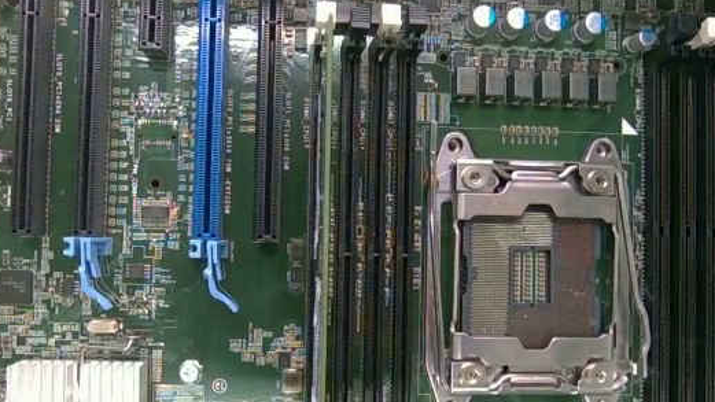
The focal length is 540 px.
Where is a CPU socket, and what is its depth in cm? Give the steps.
Location: (538, 275)
Edges: (536, 162), (536, 394)
Size in the image = 394 - 162 = 232 px
Physical size ≈ 8.3 cm
Depth = focal length · physical size / size in the image = 540 · 8.3 / 232 = 19.3 cm
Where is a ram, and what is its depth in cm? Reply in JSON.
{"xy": [320, 227], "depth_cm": 18.9}
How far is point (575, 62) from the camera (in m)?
0.20
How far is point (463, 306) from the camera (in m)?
0.19
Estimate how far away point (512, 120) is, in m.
0.20
